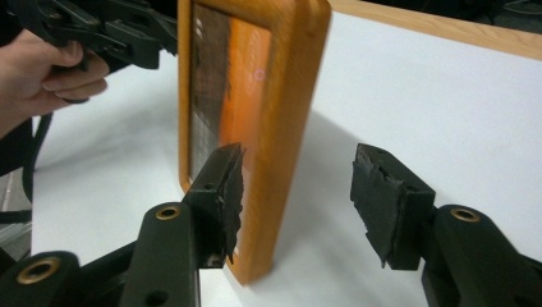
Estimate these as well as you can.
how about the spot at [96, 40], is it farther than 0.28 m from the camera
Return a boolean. False
